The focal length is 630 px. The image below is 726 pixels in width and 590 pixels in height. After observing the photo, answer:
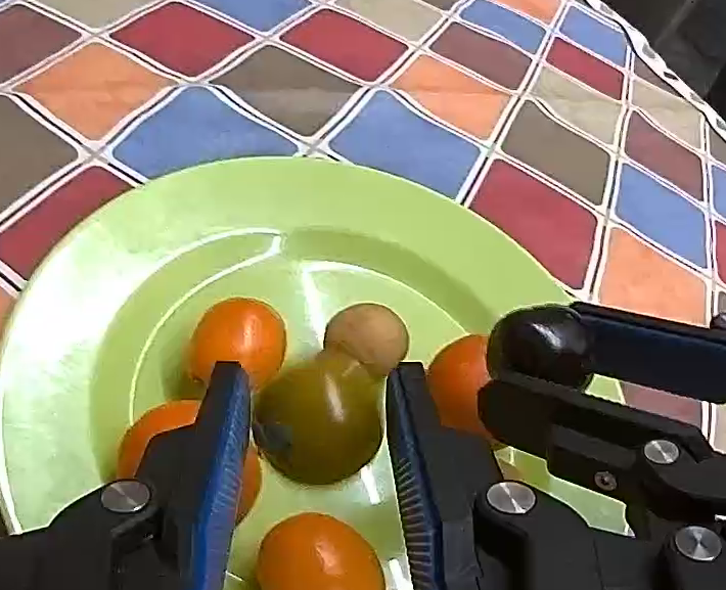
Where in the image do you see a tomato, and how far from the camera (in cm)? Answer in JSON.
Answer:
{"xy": [321, 426], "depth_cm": 16.3}

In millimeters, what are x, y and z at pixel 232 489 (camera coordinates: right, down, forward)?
(-21, 32, 98)

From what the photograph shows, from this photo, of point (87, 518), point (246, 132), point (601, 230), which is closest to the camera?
point (87, 518)

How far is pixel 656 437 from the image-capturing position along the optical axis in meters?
0.11

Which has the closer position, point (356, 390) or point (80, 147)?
point (356, 390)

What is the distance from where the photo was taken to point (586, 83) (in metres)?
0.44

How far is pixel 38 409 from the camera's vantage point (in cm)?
16.7

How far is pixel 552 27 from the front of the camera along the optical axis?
0.49 m

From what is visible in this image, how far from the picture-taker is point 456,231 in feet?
0.86

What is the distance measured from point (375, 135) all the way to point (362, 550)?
0.730 ft

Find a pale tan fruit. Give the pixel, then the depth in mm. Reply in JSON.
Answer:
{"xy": [367, 336], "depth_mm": 207}

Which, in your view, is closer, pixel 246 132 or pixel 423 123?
pixel 246 132

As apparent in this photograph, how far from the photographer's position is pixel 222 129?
11.49 inches

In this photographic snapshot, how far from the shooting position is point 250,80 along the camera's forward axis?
1.063 ft

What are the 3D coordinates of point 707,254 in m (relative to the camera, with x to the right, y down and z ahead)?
(0.209, -0.019, 0.340)

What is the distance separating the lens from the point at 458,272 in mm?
254

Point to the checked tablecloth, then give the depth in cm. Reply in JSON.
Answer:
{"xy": [19, 58], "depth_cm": 28.8}

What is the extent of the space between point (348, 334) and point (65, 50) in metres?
0.24

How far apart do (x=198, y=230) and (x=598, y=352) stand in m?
0.15

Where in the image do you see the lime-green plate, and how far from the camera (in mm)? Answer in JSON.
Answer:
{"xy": [81, 345], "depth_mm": 187}

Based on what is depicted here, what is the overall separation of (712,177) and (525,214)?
0.20 metres
